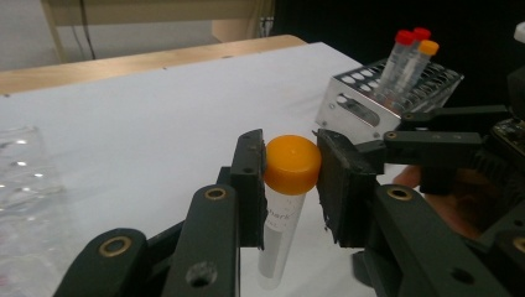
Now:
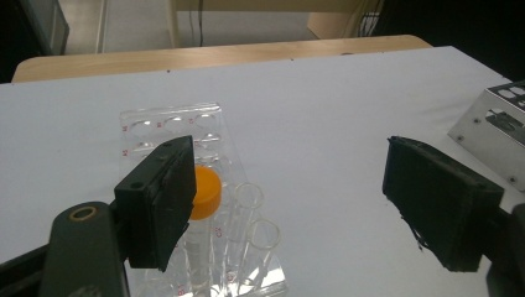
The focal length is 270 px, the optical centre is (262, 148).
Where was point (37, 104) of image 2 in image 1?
out of view
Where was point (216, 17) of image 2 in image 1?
[111, 32]
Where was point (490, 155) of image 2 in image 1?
[348, 134]
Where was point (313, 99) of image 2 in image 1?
[186, 106]
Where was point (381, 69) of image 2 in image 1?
[258, 69]
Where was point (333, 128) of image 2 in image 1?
[205, 132]
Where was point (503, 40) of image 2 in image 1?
[370, 34]
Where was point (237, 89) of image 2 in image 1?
[98, 106]
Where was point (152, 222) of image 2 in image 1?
on the gripper
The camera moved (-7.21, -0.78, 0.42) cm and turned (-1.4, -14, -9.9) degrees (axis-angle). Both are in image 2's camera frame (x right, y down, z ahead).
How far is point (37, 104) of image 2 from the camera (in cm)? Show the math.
Match in image 1: out of view, so can't triangulate
Depth by eye ≈ 30.4 cm
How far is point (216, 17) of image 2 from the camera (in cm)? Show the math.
Match in image 1: (111, 32)
Lens distortion: small
Corrected for the turn = (111, 32) rotated by (1.4, 14, 9.9) degrees = (207, 18)
Disparity in x = 207 − 216 = -9 px, too small to triangulate
Depth by eye ≈ 215.1 cm
